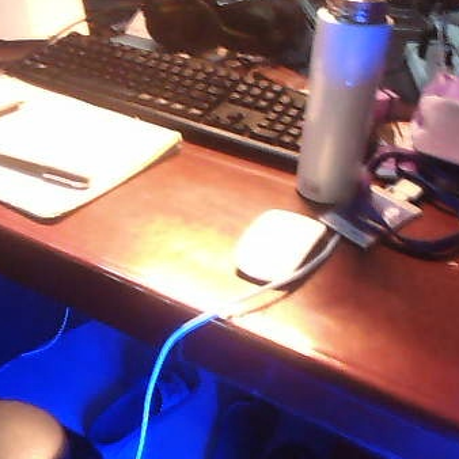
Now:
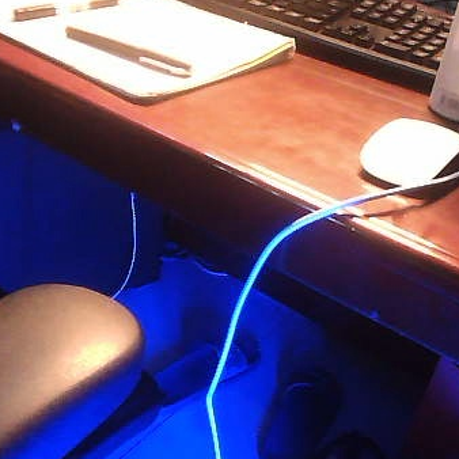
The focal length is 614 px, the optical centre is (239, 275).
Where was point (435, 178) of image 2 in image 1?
[296, 270]
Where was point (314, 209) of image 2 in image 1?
[198, 313]
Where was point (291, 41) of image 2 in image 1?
[177, 135]
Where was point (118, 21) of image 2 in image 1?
[21, 132]
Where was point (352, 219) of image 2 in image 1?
[230, 319]
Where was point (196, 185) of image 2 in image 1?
[102, 293]
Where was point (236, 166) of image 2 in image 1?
[132, 277]
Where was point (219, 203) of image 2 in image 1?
[122, 307]
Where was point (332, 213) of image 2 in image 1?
[213, 316]
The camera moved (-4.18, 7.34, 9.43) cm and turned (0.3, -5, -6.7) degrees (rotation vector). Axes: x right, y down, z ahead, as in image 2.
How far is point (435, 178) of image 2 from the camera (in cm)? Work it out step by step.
In image 1: (296, 270)
Lens distortion: small
Without the rotation = (296, 270) rotated by (-0.3, 5, 6.7) degrees = (351, 283)
Parallax in y = 283 − 178 = 105 px
Pixels from centre = 283 − 275 = 8 px
Depth = (focal length × move down − pixels from centre × move ahead) / parallax = (614 × 7.34 − 8 × 9.43) / 105 = (4506.76 − 75.44) / 105 = 4431.32 / 105 = 42.2 cm
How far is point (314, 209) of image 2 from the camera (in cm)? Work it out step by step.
In image 1: (198, 313)
Lens distortion: small
Without the rotation = (198, 313) rotated by (-0.3, 5, 6.7) degrees = (247, 314)
Parallax in y = 314 − 209 = 105 px
Pixels from centre = 314 − 275 = 39 px
Depth = (focal length × move down − pixels from centre × move ahead) / parallax = (614 × 7.34 − 39 × 9.43) / 105 = (4506.76 − 367.77) / 105 = 4138.99 / 105 = 39.4 cm
